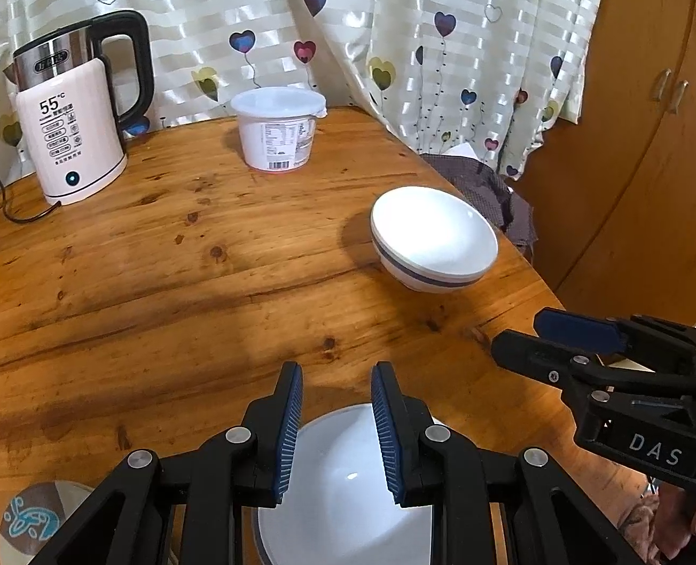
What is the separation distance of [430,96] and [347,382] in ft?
2.496

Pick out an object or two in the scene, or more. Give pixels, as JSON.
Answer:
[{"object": "bowl", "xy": [346, 534]}]

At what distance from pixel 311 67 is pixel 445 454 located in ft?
2.205

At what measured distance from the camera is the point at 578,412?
89 millimetres

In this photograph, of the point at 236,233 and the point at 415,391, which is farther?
the point at 236,233

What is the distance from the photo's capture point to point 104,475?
14.8 cm

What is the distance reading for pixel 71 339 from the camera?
0.204 metres

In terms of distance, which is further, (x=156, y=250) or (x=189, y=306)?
(x=156, y=250)

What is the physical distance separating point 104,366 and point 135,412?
5.0cm

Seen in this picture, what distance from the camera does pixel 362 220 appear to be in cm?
35.0

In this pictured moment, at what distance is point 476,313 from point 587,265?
78.1 cm

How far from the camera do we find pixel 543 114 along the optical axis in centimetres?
68.8

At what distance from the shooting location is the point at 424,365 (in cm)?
24.6

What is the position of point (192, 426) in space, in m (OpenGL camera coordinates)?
(-0.104, -0.097, -0.188)

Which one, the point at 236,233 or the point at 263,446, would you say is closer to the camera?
the point at 263,446

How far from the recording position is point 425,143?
0.833 m

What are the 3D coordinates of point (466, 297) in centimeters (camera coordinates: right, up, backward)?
(11.3, -1.4, -29.8)

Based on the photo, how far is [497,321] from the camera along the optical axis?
28.4 cm
